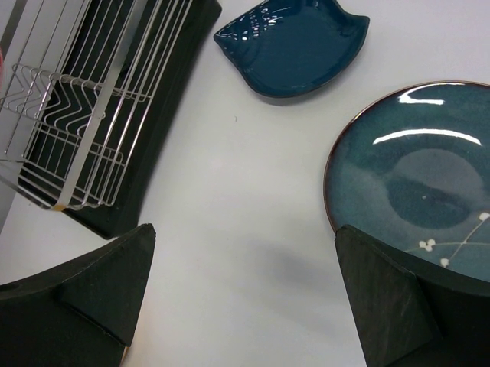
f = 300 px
Comparing the teal round plate seen at <407, 172> with the blue plate seen at <288, 46>, the object closer to the gripper's fingertips is the teal round plate.
For the blue plate seen at <288, 46> to get to the rack seen at <80, 164>, it must be dragged across the image to the left.
The rack seen at <80, 164> is the target; the vertical direction the blue plate seen at <288, 46> needs to travel in the image is down.
